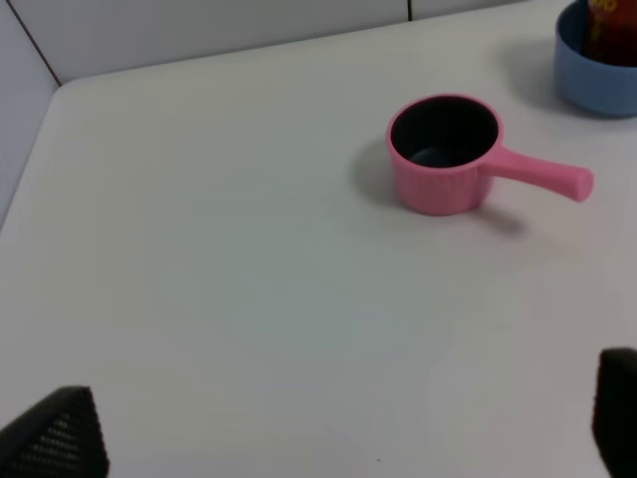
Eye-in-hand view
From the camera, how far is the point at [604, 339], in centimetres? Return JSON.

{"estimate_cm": 39.9}

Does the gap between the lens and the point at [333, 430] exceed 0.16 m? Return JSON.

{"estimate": true}

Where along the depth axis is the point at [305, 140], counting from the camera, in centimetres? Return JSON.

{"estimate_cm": 57.4}

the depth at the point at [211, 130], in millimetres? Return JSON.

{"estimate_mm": 607}

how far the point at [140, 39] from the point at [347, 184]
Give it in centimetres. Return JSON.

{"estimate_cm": 31.3}

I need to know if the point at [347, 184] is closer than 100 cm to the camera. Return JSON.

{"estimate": true}

